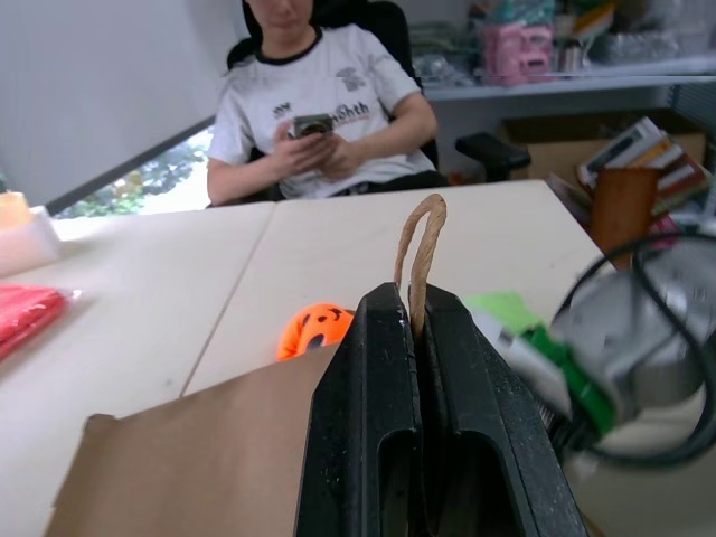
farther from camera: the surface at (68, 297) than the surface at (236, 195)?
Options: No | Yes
No
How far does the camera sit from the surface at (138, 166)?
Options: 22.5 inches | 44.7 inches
44.7 inches
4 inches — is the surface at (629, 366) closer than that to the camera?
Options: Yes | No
No
